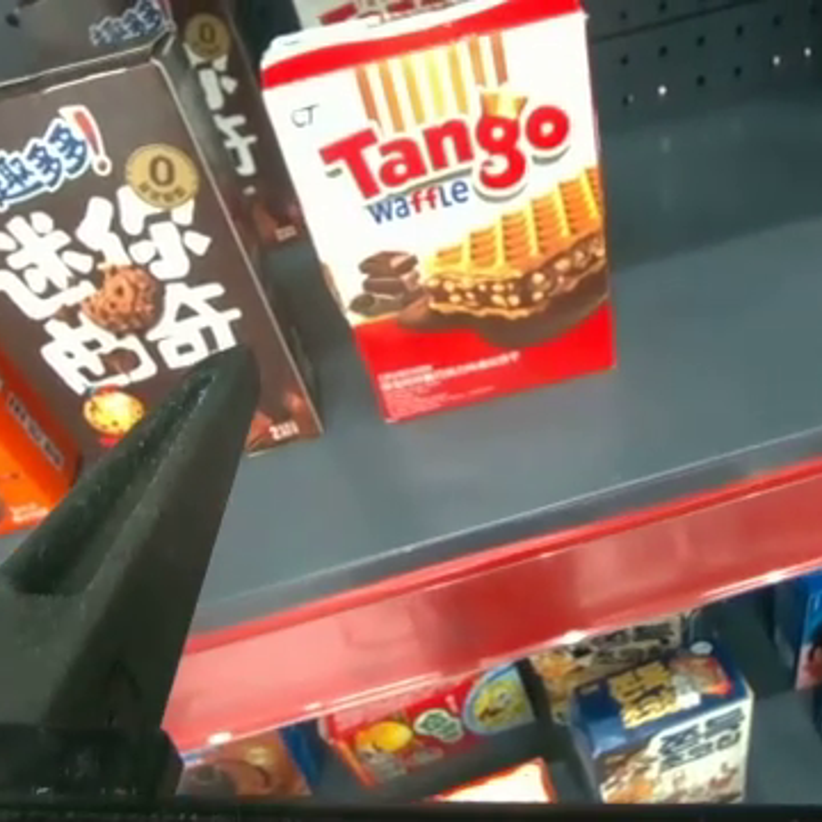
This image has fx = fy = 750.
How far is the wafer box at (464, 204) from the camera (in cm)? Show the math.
True size ≈ 9.8 cm
Endpoints: (312, 231), (602, 181)
Size in the image = √((602 - 312)² + (231 - 181)²) = 294 px
Depth = focal length · true size / size in the image = 750 · 9.8 / 294 = 25.0 cm
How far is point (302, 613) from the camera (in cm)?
24.7
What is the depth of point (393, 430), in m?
0.301
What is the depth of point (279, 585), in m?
0.254
